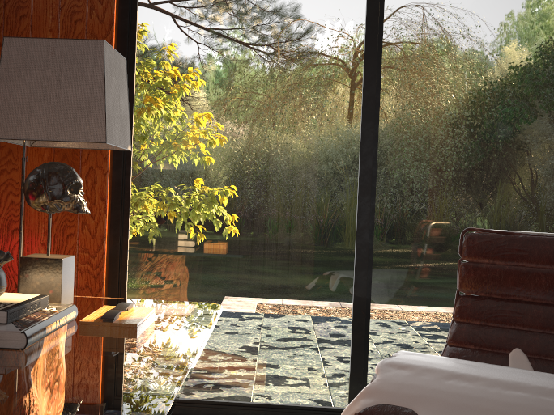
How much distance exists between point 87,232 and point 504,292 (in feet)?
5.50

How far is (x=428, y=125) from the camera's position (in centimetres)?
312

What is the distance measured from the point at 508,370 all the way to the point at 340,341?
4.18 ft

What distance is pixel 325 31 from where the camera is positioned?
3072 millimetres

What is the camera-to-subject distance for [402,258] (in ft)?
10.3

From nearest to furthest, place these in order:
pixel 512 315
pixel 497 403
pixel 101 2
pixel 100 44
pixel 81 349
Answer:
pixel 81 349 → pixel 497 403 → pixel 100 44 → pixel 512 315 → pixel 101 2

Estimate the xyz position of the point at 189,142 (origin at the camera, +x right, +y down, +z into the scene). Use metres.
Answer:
(-0.38, -0.28, 3.08)

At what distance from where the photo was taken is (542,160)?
312 centimetres

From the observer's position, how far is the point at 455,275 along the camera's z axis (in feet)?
10.3

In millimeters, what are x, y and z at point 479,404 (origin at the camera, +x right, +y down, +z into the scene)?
(479, 468, 1732)

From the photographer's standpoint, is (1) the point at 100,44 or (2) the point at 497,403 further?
(1) the point at 100,44

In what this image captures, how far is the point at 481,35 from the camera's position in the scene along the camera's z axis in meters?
3.11

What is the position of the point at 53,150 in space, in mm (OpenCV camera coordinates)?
(-950, -244, 3004)

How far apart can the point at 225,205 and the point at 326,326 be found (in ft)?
2.22

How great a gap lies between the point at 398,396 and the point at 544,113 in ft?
5.85

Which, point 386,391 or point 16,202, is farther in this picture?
point 16,202

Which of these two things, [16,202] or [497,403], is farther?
[16,202]

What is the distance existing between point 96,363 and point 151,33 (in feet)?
6.60

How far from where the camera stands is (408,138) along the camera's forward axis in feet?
10.2

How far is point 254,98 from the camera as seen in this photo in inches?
121

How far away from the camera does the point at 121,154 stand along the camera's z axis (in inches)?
121

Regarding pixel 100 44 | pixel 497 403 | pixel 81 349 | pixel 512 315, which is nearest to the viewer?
pixel 81 349

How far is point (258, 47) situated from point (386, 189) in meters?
0.82
